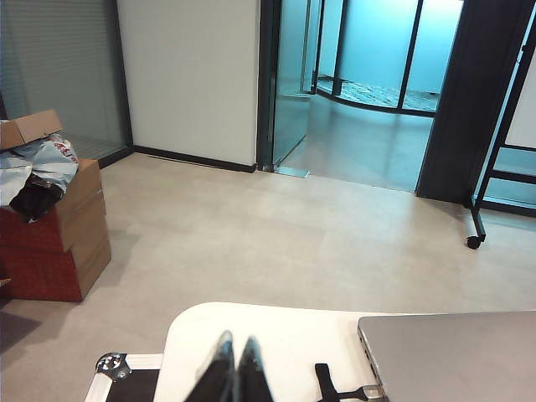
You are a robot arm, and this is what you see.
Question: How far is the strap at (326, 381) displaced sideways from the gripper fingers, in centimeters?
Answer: Right by 5.6cm

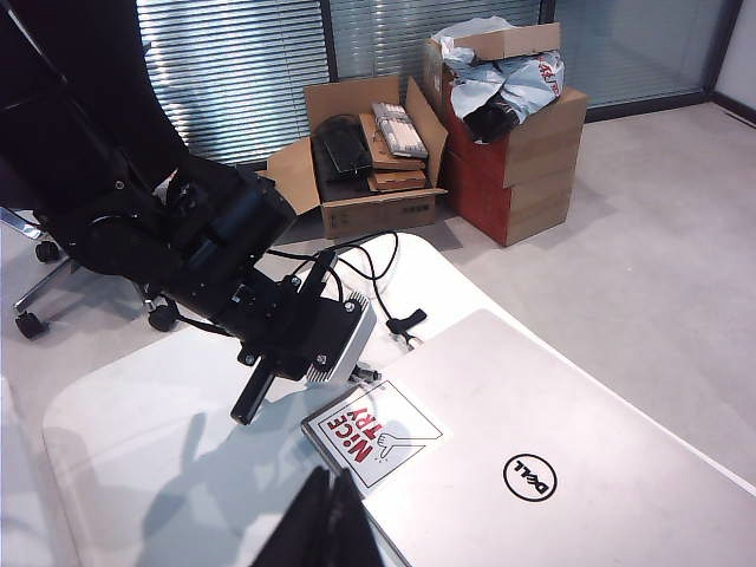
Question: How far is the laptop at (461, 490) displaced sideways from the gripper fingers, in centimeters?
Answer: Right by 6.3cm

